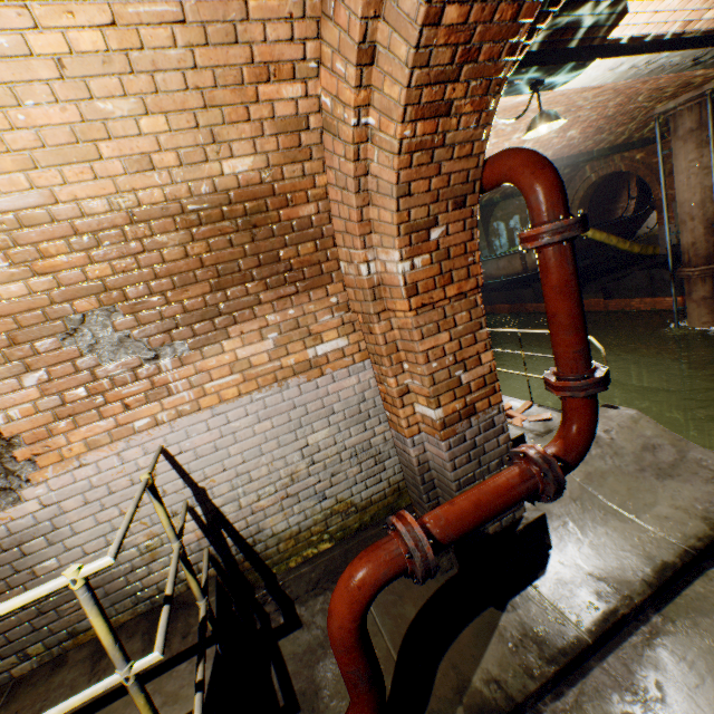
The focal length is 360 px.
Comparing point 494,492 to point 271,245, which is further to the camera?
point 271,245

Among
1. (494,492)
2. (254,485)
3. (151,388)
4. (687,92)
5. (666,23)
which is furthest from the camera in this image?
(687,92)

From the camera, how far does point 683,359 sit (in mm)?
12461

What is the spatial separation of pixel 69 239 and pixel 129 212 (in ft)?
1.25

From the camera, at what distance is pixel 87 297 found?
235cm

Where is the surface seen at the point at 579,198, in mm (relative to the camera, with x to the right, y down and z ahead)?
(10004, -7146, 16047)

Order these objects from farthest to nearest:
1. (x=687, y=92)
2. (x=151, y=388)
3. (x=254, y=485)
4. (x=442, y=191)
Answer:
(x=687, y=92) → (x=254, y=485) → (x=151, y=388) → (x=442, y=191)

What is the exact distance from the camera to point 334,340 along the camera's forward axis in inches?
123

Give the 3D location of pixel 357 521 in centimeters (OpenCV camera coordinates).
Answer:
(1, 158, 343)

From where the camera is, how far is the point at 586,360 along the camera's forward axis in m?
2.34

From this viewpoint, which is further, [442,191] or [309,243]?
[309,243]

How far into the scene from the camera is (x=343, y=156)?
7.72 feet

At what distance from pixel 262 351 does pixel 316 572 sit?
6.71 feet

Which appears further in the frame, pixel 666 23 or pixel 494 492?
pixel 666 23

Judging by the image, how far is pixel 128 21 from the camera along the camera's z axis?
168 cm

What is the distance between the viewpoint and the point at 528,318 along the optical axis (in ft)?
59.3

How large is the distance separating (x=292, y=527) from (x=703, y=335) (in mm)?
12582

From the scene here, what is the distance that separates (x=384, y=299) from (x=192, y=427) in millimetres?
1810

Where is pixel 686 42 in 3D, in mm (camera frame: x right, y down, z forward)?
(3997, -3807, 4328)

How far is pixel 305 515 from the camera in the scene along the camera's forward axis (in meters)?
3.23

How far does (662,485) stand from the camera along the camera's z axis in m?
3.62

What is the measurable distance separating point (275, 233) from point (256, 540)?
8.41ft

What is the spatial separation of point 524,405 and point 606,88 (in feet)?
18.4
